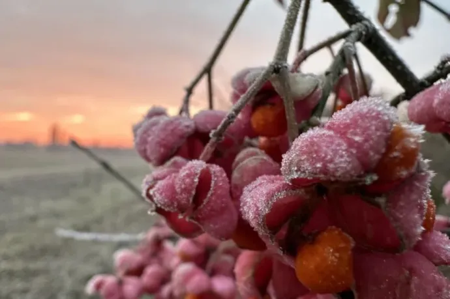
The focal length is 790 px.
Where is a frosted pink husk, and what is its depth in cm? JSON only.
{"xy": [270, 207], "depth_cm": 8.2}
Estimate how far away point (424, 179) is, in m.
0.079
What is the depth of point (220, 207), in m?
0.094
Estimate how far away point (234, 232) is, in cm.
9.7
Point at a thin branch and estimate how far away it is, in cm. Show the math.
Position in the image: (235, 113)
Endpoints: (199, 159), (271, 64)
Size in the image = sqrt((271 - 199)^2 + (159 - 64)^2) = 119 px
Real size: about 1.4 cm
Depth = focal length * real size / size in the image = 790 * 1.4 / 119 = 9.3 cm
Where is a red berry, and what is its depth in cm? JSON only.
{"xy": [326, 262], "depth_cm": 8.3}
